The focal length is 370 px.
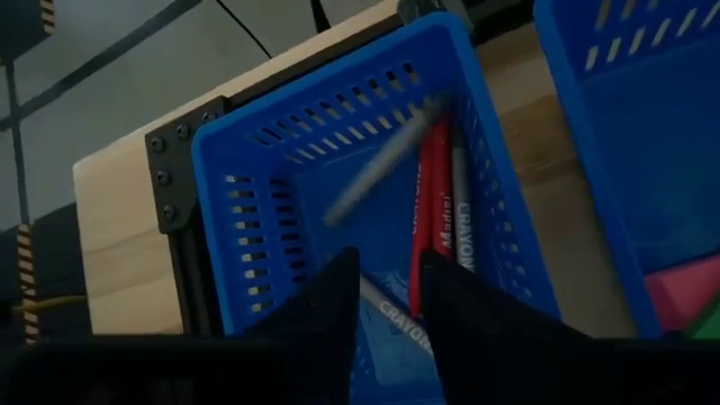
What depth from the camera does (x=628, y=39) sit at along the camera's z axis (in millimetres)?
124

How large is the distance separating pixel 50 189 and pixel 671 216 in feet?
7.567

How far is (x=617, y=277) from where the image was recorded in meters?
0.135

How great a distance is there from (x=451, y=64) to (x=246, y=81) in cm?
12.1

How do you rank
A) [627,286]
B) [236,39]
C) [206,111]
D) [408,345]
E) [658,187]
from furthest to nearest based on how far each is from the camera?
[236,39] → [206,111] → [408,345] → [658,187] → [627,286]

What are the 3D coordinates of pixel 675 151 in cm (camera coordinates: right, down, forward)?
(11.2, -2.0, 12.9)

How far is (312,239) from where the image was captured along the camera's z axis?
185mm

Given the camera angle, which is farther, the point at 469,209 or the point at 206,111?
the point at 206,111

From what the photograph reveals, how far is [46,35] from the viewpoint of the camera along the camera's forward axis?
5.995ft

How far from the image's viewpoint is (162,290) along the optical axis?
23.1 centimetres

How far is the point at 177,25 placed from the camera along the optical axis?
1456 millimetres

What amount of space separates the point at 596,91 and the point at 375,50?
0.089 meters

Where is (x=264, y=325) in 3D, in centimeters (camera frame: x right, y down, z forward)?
(-1.6, 2.0, 6.1)

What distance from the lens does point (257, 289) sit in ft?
0.506

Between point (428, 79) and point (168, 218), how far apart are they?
153 millimetres

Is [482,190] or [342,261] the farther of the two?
[482,190]

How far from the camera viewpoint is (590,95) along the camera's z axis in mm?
139
